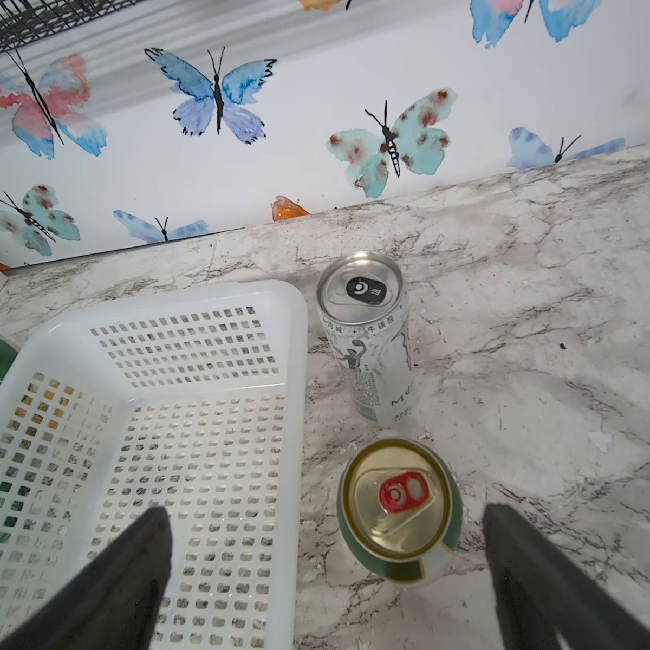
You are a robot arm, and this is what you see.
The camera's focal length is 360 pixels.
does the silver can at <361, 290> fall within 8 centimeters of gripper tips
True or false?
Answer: false
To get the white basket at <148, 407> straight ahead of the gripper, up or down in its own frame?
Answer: down
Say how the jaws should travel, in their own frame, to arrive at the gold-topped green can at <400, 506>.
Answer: right by 3.9 centimeters / down by 6.6 centimeters / forward by 6.0 centimeters
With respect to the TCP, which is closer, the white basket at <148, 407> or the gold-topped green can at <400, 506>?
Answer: gold-topped green can
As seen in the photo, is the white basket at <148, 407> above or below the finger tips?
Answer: above
